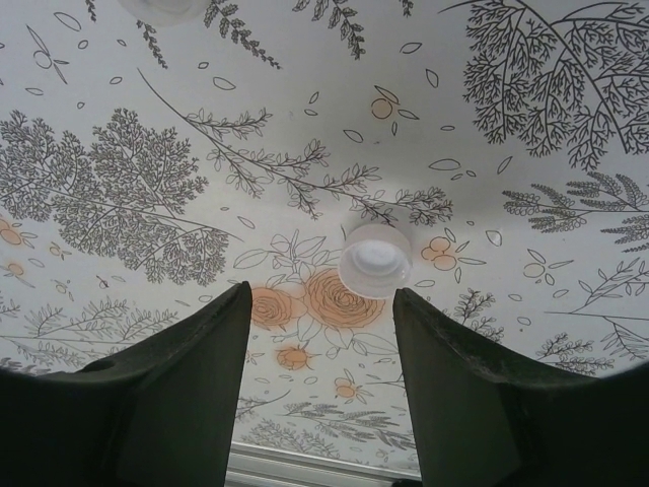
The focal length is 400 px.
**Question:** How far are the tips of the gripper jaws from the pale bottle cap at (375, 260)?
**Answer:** 0.032 m

